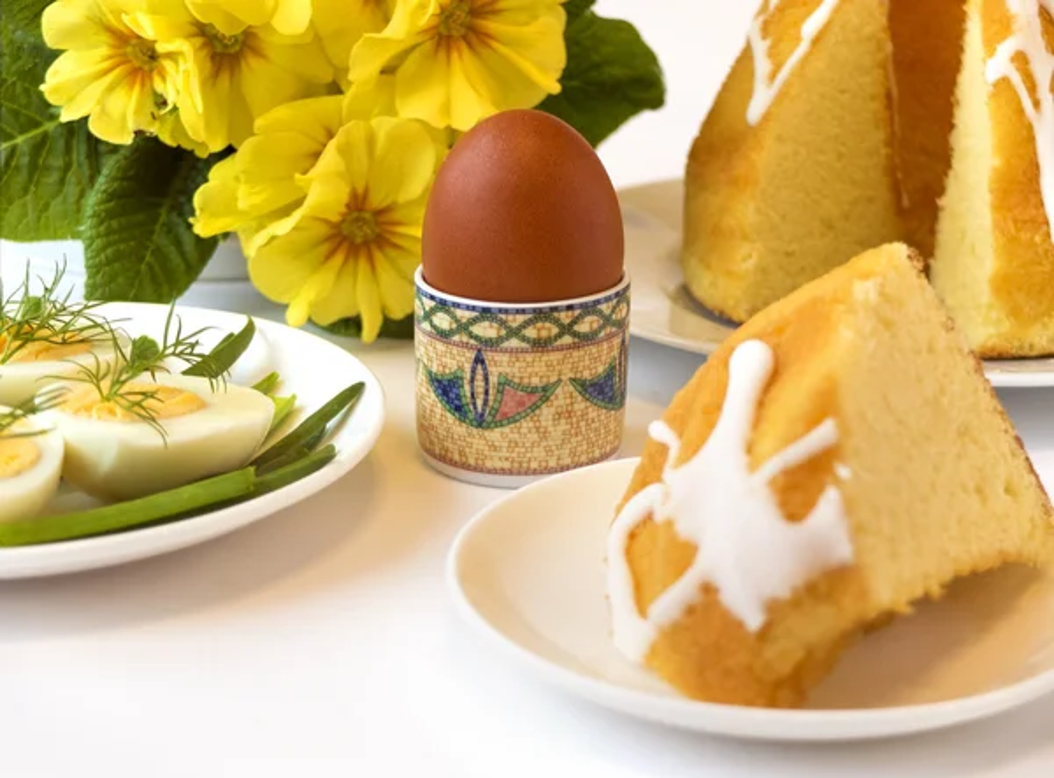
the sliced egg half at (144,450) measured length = 4.4 centimeters
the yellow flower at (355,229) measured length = 5.9 centimeters
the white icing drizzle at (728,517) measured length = 6.2 centimeters
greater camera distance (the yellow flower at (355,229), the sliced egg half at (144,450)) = the yellow flower
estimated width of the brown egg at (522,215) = 4.3 centimeters
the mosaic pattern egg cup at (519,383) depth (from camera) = 54.8 centimeters
